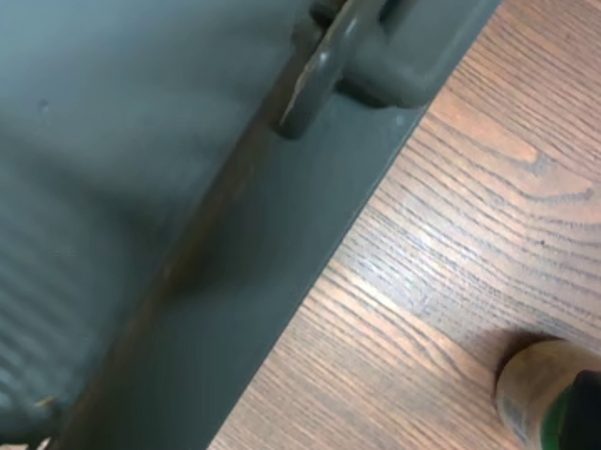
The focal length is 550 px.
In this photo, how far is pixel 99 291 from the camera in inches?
12.17

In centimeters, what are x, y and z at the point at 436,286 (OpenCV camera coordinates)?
(8.1, 3.7, 34.2)

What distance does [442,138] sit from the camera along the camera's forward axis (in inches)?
13.23

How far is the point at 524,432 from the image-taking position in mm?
304

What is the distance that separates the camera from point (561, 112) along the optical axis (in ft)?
1.108

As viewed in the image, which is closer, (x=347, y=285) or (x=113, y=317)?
(x=113, y=317)

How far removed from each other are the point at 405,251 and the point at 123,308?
6.79 inches

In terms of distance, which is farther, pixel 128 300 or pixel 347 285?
pixel 347 285

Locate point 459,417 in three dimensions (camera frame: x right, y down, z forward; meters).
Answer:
(0.096, 0.118, 0.347)

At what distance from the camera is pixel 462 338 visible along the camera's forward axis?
34.4cm

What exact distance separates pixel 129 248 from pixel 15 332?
0.087m

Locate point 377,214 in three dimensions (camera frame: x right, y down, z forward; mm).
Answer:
(46, -6, 338)

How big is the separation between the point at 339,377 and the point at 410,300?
0.213 feet

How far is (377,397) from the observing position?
34.5 cm

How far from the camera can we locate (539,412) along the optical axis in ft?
0.930

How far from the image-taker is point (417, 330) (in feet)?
1.126

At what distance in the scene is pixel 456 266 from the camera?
34.1 centimetres

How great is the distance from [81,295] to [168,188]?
0.082 m

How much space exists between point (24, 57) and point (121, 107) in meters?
0.064

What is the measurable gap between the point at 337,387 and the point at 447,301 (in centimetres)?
8.5

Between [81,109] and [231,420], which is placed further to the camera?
[231,420]
